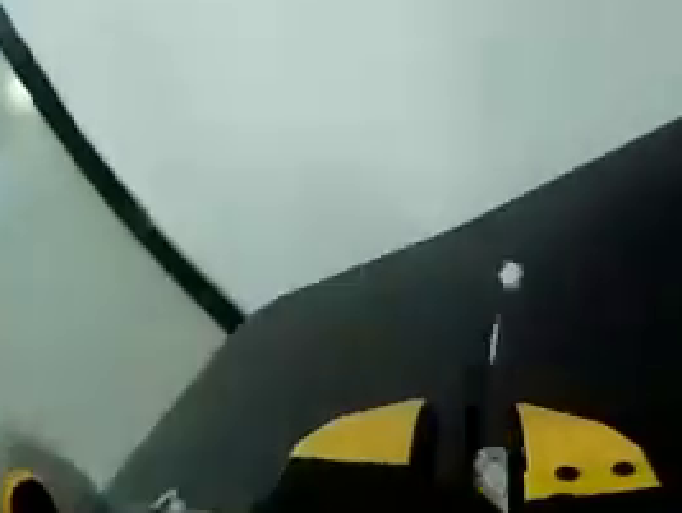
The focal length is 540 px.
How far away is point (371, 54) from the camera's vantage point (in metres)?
0.415

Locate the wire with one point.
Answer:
[496,353]

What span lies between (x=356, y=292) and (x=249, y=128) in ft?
0.711

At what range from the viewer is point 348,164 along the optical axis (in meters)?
0.534

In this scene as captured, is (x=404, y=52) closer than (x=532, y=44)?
No

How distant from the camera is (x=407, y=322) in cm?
41.0

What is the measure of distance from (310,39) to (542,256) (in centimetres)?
27.5

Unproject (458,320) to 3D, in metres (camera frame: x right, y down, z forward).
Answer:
(0.075, 0.042, 0.346)

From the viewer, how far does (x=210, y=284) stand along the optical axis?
1.052 meters

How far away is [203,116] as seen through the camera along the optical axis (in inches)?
25.30

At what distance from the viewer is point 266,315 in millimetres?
878

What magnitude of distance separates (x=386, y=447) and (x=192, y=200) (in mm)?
789

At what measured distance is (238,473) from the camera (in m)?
0.438

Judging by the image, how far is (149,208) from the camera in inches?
39.47

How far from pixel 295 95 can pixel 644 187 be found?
344 millimetres

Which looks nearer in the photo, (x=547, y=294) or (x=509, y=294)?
(x=547, y=294)

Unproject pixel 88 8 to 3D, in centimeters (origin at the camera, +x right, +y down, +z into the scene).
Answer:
(-38.6, -32.5, 66.2)

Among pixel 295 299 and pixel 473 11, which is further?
pixel 295 299
